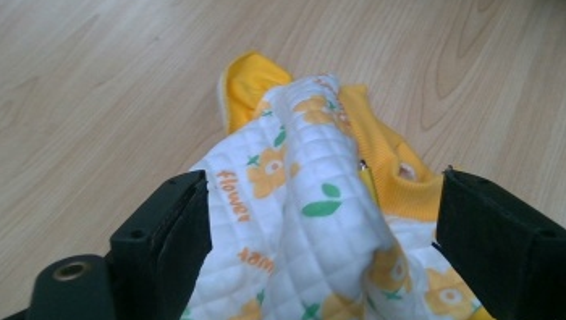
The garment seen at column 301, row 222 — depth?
Along the camera's viewing axis, the garment seen at column 301, row 222 is 0.121 meters out.

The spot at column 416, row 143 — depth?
Along the camera's viewing axis, the spot at column 416, row 143 is 0.225 meters out.

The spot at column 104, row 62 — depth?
Along the camera's viewing axis, the spot at column 104, row 62 is 0.274 meters out.

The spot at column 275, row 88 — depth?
Along the camera's viewing axis, the spot at column 275, row 88 is 0.217 meters out.

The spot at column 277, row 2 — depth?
Along the camera's viewing axis, the spot at column 277, row 2 is 0.287 meters out.

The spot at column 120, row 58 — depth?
Along the camera's viewing axis, the spot at column 120, row 58 is 0.274 meters out.

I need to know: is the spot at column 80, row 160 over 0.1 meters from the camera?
yes

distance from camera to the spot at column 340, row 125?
Along the camera's viewing axis, the spot at column 340, row 125 is 0.156 meters out.

